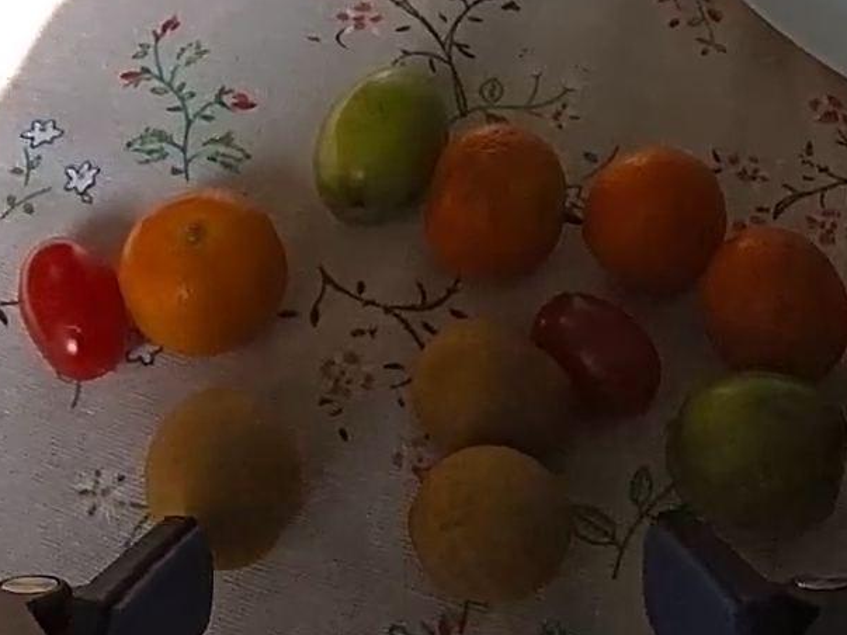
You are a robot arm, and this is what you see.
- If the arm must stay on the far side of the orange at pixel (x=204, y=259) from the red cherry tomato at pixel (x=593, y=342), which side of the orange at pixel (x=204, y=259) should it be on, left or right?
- Left
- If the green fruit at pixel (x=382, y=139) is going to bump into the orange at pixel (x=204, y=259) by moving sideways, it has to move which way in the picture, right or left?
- Left
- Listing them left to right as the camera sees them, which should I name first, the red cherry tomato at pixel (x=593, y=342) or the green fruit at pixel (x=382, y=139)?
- The green fruit
